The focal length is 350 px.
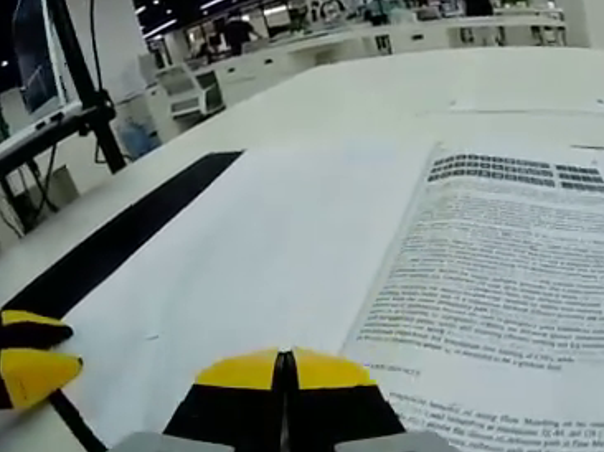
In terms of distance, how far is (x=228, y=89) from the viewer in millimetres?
2674

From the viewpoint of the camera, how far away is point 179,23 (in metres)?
4.943

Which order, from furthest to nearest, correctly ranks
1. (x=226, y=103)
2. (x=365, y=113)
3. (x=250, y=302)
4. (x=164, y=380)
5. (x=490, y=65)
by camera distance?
(x=226, y=103)
(x=490, y=65)
(x=365, y=113)
(x=250, y=302)
(x=164, y=380)

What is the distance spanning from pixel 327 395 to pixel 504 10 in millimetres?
4986

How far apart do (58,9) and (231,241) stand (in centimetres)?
42.6

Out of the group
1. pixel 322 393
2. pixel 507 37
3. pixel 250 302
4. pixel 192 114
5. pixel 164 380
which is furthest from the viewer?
pixel 507 37

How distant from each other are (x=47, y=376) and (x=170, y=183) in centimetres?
28.3

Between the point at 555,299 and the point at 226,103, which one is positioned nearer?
the point at 555,299

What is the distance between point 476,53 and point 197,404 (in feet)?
2.873

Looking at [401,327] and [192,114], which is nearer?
[401,327]

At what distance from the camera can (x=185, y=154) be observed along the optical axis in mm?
479

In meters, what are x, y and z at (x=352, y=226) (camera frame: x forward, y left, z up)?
(0.201, -0.029, -0.001)

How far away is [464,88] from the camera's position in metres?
0.437

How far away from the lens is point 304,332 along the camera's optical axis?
0.142 m

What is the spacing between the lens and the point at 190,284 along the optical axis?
0.196m

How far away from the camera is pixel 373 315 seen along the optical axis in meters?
0.138

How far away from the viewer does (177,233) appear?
0.261 m

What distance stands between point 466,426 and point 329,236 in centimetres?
13.1

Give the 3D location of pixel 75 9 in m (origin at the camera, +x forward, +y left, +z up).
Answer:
(3.145, 2.909, 2.789)

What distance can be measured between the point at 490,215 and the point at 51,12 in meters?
0.529

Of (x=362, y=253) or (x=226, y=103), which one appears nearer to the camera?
(x=362, y=253)

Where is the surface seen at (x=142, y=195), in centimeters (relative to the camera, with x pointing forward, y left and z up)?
(37.7, 18.6, 3.4)

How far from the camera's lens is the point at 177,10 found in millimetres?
4803
